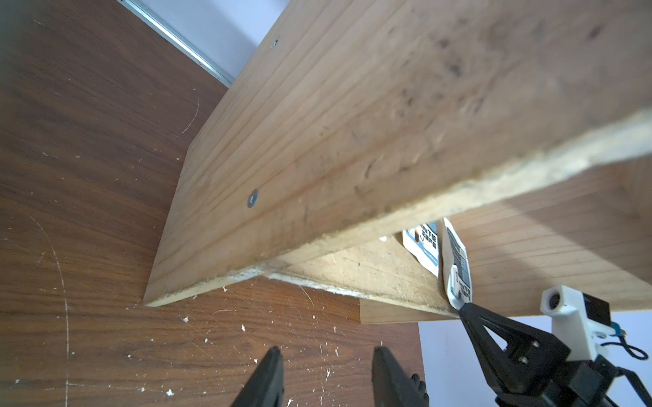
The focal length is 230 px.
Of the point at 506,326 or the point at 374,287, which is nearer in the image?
the point at 374,287

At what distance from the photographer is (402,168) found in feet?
0.203

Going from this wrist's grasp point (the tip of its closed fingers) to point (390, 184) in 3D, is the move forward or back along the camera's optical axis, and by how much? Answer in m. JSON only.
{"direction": "back", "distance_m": 0.033}

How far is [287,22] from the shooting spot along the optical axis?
7.29 inches

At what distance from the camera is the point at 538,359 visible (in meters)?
0.213

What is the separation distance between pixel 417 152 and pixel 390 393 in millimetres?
66

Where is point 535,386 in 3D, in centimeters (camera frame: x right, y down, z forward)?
(18.4, 13.5, 19.9)

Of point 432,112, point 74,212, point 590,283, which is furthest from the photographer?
point 590,283

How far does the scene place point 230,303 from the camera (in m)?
0.299

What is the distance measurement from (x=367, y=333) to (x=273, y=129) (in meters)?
0.467

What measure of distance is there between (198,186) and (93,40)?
0.239 m

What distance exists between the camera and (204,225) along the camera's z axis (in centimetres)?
16.7

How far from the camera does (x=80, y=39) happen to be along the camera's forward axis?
26.1 cm

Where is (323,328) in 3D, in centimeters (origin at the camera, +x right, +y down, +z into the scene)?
(-0.6, 17.7, 40.4)

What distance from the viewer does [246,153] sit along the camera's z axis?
5.96 inches

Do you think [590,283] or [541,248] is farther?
[541,248]

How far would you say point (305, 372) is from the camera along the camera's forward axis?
0.354 m

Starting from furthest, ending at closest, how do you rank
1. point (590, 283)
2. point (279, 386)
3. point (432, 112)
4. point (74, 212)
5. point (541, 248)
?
point (541, 248) → point (590, 283) → point (74, 212) → point (279, 386) → point (432, 112)

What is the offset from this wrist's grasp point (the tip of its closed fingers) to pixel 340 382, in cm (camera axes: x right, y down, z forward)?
(2.4, 21.4, 30.5)

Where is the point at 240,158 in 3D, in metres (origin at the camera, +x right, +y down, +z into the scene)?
(-0.059, -0.040, 0.157)

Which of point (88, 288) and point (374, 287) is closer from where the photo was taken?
point (374, 287)

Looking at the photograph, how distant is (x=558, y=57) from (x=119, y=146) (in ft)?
1.169

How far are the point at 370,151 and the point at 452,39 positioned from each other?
0.037 meters

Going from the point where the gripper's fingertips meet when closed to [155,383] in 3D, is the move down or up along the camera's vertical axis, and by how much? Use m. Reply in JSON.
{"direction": "down", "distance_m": 0.100}

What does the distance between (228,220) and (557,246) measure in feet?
1.317

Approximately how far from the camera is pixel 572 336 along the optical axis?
0.210 metres

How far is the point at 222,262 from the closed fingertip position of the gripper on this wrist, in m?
0.070
